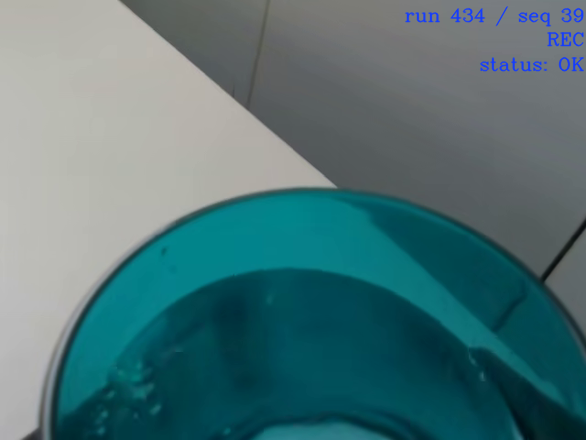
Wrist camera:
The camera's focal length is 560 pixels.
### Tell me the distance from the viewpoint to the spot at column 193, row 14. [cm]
roughly 64.5 centimeters

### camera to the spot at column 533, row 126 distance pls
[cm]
roughly 45.4 centimeters

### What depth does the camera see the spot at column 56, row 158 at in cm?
roughly 39.1 centimeters

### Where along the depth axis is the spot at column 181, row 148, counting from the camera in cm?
roughly 43.3 centimeters

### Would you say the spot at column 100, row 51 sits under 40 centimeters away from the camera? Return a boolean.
false

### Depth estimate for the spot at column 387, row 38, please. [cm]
roughly 51.3 centimeters

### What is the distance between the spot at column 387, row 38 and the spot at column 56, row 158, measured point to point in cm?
roughly 30.5 centimeters

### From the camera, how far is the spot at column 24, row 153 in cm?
roughly 38.6 centimeters

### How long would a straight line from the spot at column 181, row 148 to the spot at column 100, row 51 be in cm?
roughly 14.2 centimeters

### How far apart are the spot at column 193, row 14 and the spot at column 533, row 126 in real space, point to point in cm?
roughly 39.7 centimeters

